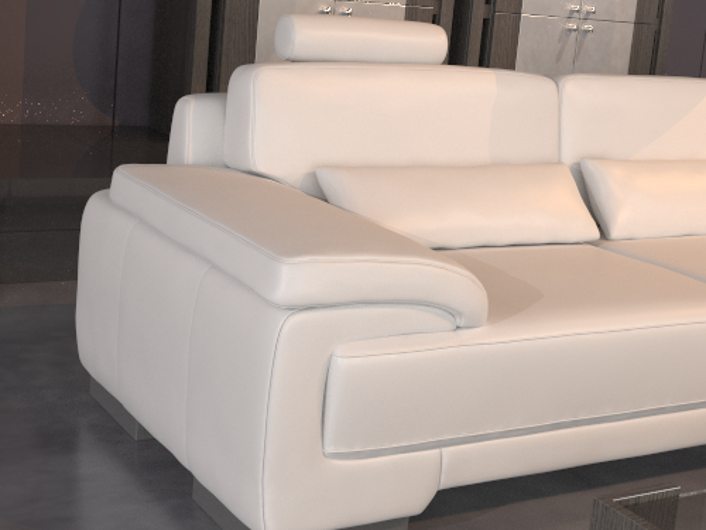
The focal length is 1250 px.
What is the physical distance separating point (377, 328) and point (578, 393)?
457 mm

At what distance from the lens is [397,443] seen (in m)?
2.09

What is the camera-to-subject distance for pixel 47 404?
268 centimetres

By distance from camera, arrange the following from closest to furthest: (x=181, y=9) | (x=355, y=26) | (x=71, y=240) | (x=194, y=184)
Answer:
(x=194, y=184), (x=355, y=26), (x=71, y=240), (x=181, y=9)

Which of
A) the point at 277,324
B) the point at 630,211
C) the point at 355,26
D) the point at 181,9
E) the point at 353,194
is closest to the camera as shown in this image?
the point at 277,324

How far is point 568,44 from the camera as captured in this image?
511 centimetres

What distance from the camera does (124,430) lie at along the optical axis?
8.48ft

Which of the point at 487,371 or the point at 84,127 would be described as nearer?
the point at 487,371

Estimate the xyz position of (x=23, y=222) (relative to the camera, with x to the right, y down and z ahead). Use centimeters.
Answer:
(-92, -12, 354)

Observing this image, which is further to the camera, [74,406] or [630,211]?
[630,211]

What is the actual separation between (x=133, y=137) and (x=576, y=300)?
2.46m

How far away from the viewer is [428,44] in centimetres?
283

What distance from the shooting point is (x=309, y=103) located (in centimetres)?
261

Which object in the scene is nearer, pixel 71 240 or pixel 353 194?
pixel 353 194

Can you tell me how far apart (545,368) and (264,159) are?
76cm

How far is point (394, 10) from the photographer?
4.65 metres

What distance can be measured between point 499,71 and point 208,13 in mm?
1704

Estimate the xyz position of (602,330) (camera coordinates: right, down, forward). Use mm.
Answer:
(448, 116, 2246)

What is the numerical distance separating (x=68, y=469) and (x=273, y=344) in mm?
646

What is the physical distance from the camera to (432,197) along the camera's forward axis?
263 cm

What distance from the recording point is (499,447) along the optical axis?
7.28 ft

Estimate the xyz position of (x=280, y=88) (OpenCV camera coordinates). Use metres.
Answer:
(-0.15, -0.37, 2.58)

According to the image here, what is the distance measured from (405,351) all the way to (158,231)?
56cm
